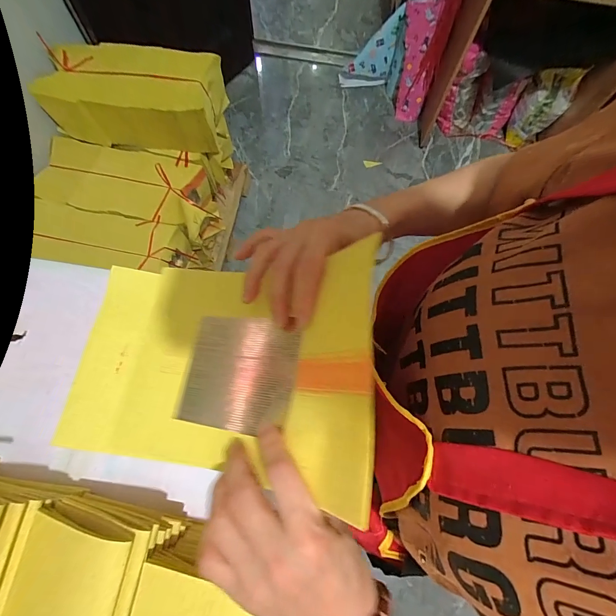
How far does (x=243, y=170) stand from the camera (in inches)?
59.71

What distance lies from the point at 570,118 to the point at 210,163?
1.586 metres

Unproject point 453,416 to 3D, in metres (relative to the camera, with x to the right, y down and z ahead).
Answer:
(0.076, 0.056, 0.175)

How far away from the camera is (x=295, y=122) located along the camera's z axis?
1.729 m

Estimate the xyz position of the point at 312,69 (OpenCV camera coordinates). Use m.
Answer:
(0.023, -1.347, 1.904)

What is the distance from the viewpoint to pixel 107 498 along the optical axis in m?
0.367

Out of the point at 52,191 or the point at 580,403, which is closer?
the point at 580,403

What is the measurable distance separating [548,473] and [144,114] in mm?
1181

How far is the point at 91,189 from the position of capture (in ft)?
3.538

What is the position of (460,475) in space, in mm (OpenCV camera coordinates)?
(74, 81, 163)

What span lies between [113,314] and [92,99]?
0.960 metres

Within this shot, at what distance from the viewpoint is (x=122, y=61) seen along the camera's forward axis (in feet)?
3.204

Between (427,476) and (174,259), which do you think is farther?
(174,259)

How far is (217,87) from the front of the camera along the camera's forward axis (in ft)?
3.430

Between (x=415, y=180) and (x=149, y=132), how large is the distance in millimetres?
1226

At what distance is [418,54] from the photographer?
1.570m

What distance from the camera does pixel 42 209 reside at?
1017 millimetres

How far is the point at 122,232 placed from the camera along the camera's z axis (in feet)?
3.247

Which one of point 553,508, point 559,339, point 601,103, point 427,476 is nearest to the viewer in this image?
point 553,508

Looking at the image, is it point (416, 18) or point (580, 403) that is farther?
point (416, 18)

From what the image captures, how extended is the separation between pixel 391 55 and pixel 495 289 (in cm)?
203.9

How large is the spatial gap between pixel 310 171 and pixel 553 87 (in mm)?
1125

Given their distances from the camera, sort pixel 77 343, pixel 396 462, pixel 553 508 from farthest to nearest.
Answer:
pixel 77 343 > pixel 396 462 > pixel 553 508
